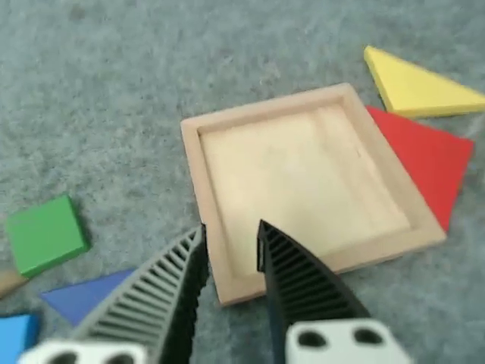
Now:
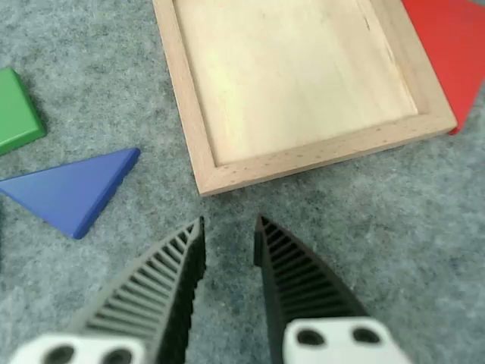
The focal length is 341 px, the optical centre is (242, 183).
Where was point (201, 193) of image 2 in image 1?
[221, 303]
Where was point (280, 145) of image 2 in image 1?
hidden
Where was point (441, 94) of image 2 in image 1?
[429, 211]
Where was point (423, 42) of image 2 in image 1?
[407, 168]
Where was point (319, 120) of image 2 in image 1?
[324, 234]
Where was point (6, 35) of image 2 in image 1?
[64, 167]
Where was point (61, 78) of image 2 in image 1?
[105, 201]
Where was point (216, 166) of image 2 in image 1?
[235, 278]
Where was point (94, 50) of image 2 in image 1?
[134, 178]
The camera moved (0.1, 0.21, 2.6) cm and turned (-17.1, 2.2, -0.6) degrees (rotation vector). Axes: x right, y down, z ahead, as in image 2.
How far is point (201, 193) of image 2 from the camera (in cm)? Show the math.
Match in image 1: (221, 303)
Lens distortion: small
Corrected for the turn = (221, 303) rotated by (17.1, -2.2, 0.6) degrees = (209, 197)
Disparity in x = 209 - 201 = 8 px, too small to triangulate
Depth by eye ≈ 15.0 cm
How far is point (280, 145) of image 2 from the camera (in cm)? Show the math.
Match in image 1: hidden, so can't triangulate
Depth by eye ≈ 16.1 cm
